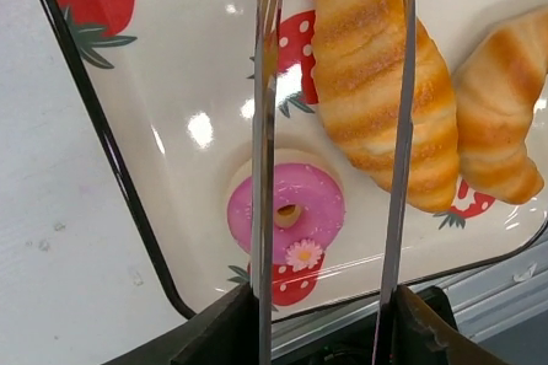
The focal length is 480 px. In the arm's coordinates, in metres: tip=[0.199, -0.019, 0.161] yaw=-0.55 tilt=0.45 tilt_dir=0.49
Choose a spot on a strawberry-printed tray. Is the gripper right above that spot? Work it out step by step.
Strawberry-printed tray: at (171, 89)
Going straight down, the gripper lands at: (277, 165)
Offset right in the image: about -0.050 m
Offset up in the image: about 0.036 m
Image right, in the arm's axes = (cos(yaw), sin(yaw)) = (cos(-0.55), sin(-0.55)) = (0.853, -0.523)
Image up, in the arm's axes = (-sin(yaw), cos(yaw)) = (0.523, 0.853)
Move = offset right * image right + offset up * image up = -0.050 * (0.853, -0.523) + 0.036 * (0.523, 0.853) = (-0.024, 0.057) m
Target = tip + move = (0.199, -0.019) + (-0.024, 0.057) = (0.175, 0.038) m
Length of the move = sqrt((-0.024)^2 + 0.057^2) = 0.062 m
Lined up (within 0.02 m)? 0.062 >= 0.02, so no
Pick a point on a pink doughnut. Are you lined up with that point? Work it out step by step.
Pink doughnut: at (285, 202)
Going straight down, the gripper lands at: (277, 165)
Offset right in the image: about 0.003 m
Offset up in the image: about -0.020 m
Image right, in the arm's axes = (cos(yaw), sin(yaw)) = (cos(-0.55), sin(-0.55)) = (0.853, -0.523)
Image up, in the arm's axes = (-sin(yaw), cos(yaw)) = (0.523, 0.853)
Move = offset right * image right + offset up * image up = 0.003 * (0.853, -0.523) + (-0.020) * (0.523, 0.853) = (-0.008, -0.019) m
Target = tip + move = (0.199, -0.019) + (-0.008, -0.019) = (0.191, -0.038) m
Length of the move = sqrt((-0.008)^2 + (-0.019)^2) = 0.021 m
Lined up (within 0.02 m)? 0.021 >= 0.02, so no
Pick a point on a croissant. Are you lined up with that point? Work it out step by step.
Croissant: at (381, 76)
Going straight down, the gripper lands at: (277, 165)
Offset right in the image: about 0.048 m
Offset up in the image: about 0.047 m
Image right, in the arm's axes = (cos(yaw), sin(yaw)) = (cos(-0.55), sin(-0.55)) = (0.853, -0.523)
Image up, in the arm's axes = (-sin(yaw), cos(yaw)) = (0.523, 0.853)
Move = offset right * image right + offset up * image up = 0.048 * (0.853, -0.523) + 0.047 * (0.523, 0.853) = (0.066, 0.015) m
Target = tip + move = (0.199, -0.019) + (0.066, 0.015) = (0.265, -0.004) m
Length of the move = sqrt(0.066^2 + 0.015^2) = 0.068 m
Lined up (within 0.02 m)? 0.068 >= 0.02, so no
